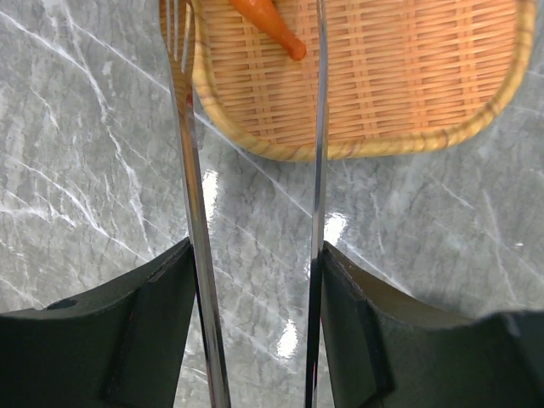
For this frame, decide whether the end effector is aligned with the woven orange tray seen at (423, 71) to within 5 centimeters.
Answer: No.
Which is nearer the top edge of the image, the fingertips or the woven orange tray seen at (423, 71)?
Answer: The woven orange tray seen at (423, 71).
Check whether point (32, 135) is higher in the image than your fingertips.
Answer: Yes.
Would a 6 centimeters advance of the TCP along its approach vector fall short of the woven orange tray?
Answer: Yes.
